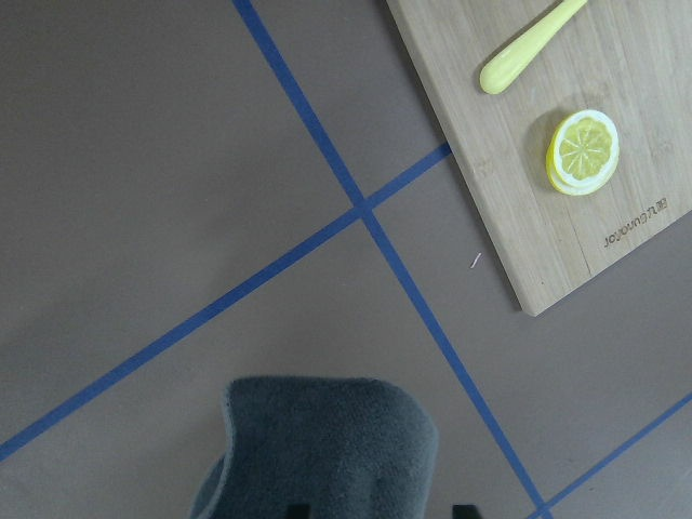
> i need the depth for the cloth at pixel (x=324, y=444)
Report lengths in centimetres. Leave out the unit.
16.1
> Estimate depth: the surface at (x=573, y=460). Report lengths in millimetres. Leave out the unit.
524
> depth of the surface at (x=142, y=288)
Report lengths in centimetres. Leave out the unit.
35.4
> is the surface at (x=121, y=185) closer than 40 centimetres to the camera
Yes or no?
yes
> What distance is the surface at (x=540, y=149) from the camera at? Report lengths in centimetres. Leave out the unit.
39.5
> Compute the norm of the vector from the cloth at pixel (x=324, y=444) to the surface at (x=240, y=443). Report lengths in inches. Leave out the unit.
1.4
